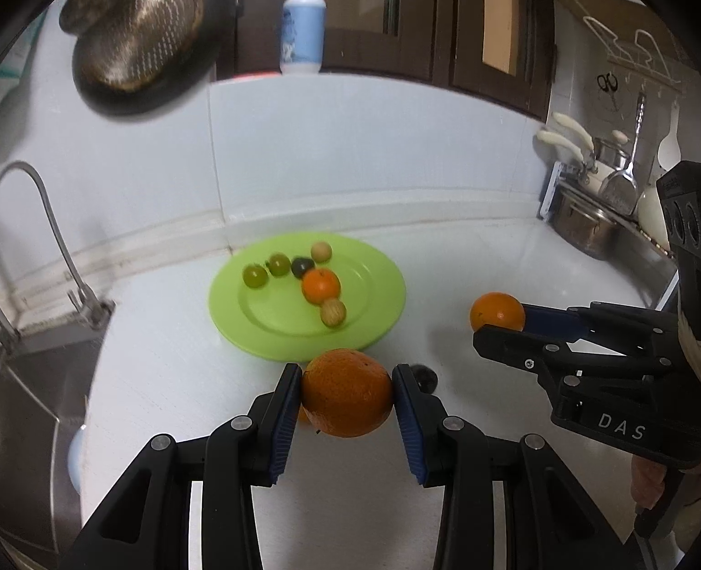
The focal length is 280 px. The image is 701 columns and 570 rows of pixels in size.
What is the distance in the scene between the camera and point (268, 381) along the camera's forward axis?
0.224 meters

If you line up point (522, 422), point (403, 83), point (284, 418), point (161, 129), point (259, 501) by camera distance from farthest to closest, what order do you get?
point (403, 83) → point (161, 129) → point (522, 422) → point (259, 501) → point (284, 418)

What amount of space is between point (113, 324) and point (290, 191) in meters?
0.307

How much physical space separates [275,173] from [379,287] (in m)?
0.216

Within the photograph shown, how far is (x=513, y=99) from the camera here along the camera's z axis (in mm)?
454

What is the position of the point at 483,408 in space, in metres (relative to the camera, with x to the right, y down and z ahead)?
(0.117, 0.107, 0.208)

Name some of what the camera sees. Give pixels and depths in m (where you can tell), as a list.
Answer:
- large orange (347, 392): 0.099 m
- white counter (486, 263): 0.392 m
- dark fruit (425, 378)

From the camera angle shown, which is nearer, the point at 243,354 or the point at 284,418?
the point at 284,418

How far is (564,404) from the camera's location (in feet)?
0.230

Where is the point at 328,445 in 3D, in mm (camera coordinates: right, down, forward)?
(-16, 119, 183)

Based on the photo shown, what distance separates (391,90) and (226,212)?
0.983ft

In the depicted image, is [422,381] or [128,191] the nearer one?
[422,381]

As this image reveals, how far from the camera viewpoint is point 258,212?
0.386 metres

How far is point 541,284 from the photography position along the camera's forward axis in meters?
0.363

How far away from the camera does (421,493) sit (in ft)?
0.502

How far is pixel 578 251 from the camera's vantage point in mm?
481

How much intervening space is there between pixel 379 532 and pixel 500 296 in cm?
17.1

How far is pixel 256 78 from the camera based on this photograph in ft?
0.881
